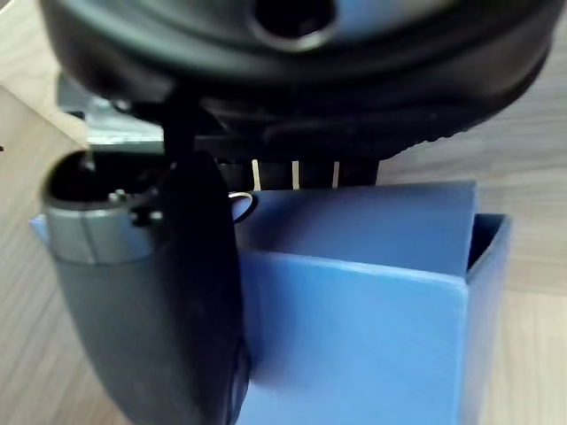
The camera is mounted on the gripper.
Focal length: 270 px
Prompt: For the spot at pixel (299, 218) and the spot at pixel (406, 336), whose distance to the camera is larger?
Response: The spot at pixel (299, 218)

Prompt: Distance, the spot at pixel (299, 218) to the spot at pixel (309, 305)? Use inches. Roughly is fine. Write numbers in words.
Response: One inch

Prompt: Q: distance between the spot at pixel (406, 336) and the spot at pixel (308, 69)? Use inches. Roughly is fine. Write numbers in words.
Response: Two inches

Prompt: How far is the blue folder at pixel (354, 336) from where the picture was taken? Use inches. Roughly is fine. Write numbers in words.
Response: Three inches

